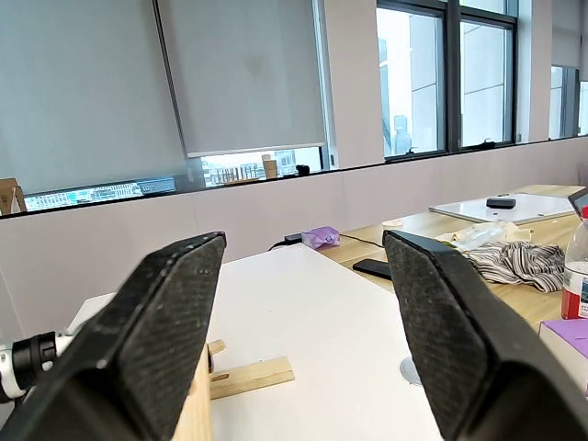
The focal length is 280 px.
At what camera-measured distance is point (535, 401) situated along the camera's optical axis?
46 mm

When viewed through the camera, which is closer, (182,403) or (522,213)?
(182,403)

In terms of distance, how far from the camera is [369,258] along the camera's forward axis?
85.9 centimetres

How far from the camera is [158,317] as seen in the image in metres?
0.06

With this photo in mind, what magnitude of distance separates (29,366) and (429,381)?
436mm

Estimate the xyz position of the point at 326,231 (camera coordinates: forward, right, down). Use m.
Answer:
(1.105, 0.112, 0.001)

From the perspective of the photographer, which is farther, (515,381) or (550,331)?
(550,331)

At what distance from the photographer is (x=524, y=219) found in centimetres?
100.8

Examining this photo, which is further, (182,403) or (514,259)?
(514,259)

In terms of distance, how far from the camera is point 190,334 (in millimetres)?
74

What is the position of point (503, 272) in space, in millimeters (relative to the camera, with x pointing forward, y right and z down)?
(641, 469, 96)

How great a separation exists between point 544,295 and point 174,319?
712mm

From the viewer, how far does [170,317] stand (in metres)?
0.07

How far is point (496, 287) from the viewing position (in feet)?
1.99

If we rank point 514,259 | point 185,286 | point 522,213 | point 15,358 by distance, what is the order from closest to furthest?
point 185,286
point 15,358
point 514,259
point 522,213

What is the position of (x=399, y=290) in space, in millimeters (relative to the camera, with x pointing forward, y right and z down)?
(88, 32, 19)

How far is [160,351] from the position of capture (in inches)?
2.46

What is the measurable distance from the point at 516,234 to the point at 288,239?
30.26 inches

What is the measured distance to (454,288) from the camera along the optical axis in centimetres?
6.1

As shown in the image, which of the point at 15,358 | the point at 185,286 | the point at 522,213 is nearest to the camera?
the point at 185,286

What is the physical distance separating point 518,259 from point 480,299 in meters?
0.78

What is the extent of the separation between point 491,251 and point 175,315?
2.757 feet

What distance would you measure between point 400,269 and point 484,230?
951mm
